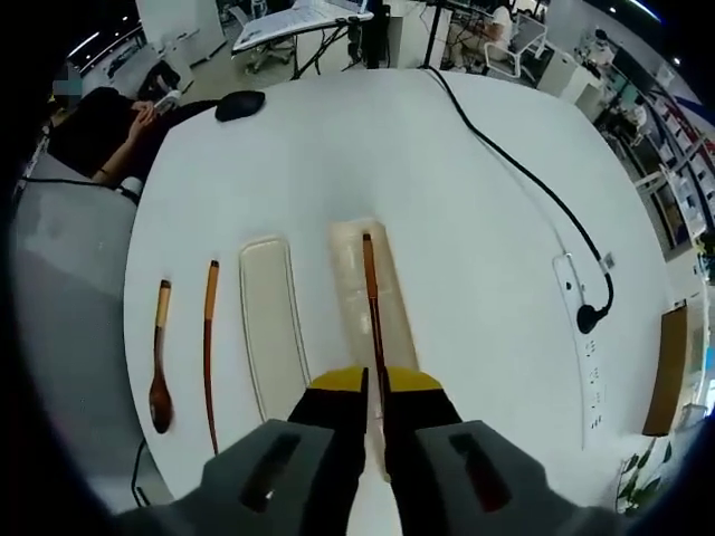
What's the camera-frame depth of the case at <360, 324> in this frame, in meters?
0.193 m.
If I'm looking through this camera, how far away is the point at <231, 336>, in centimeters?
19.0 cm.
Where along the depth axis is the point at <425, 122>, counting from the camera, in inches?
11.7 in.
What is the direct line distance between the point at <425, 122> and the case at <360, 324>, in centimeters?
29.1 cm.
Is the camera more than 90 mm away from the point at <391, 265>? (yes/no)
Yes.
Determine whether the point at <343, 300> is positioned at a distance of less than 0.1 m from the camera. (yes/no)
No.
